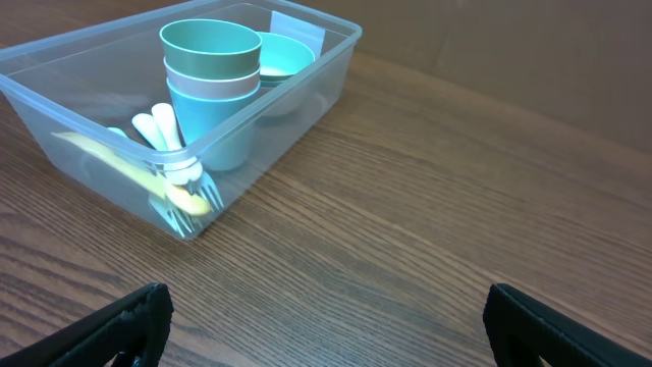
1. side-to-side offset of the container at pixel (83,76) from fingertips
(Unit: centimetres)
21.7 centimetres left
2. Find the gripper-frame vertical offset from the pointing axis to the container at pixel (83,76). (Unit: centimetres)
3.5 centimetres up
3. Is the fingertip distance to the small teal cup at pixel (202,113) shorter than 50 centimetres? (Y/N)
Y
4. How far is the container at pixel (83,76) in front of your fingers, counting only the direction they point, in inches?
9.2 inches
